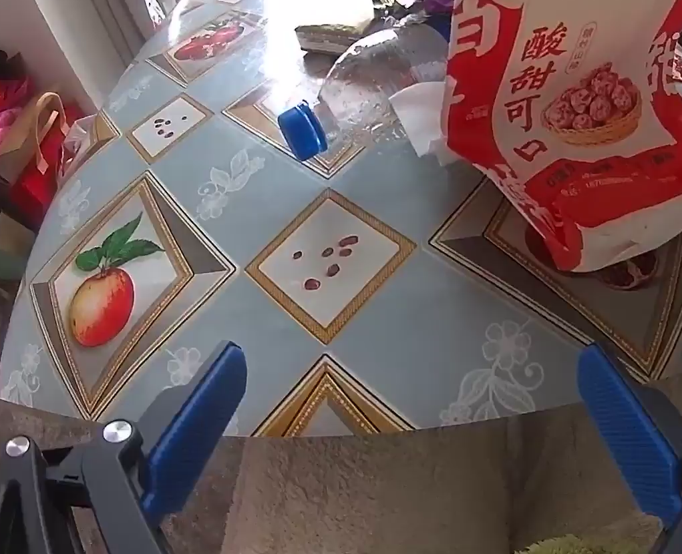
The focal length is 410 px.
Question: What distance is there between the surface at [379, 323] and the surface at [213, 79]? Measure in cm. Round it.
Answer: 28

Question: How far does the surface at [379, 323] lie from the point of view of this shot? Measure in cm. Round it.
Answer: 22

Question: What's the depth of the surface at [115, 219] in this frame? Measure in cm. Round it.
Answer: 31

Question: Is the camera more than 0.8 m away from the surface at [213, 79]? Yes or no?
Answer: No

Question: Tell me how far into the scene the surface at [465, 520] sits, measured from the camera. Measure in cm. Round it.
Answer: 23

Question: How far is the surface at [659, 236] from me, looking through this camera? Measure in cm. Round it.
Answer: 17

